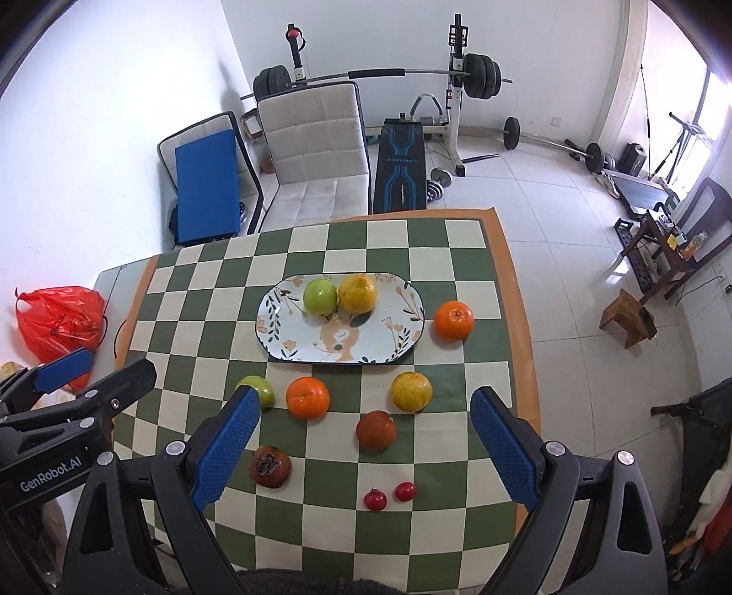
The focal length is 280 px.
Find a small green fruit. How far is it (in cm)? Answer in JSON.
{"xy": [268, 395], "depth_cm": 38.8}
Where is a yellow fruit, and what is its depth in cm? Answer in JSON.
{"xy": [410, 391], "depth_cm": 35.1}
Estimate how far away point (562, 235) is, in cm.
135.6
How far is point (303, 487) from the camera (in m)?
0.349
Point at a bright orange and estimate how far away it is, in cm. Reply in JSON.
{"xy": [309, 397], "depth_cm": 36.6}
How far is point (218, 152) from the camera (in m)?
0.859
